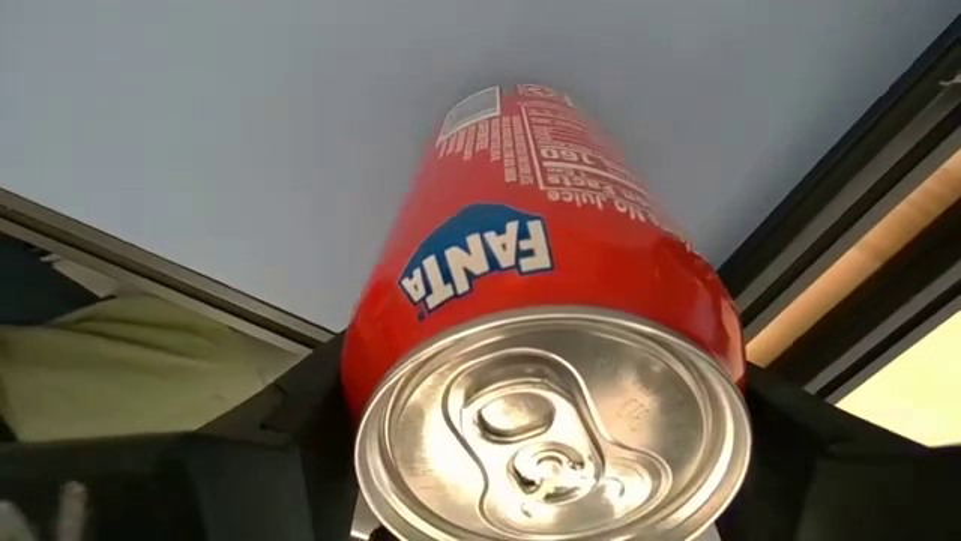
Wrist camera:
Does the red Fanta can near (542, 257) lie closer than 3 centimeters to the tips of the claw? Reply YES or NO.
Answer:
NO
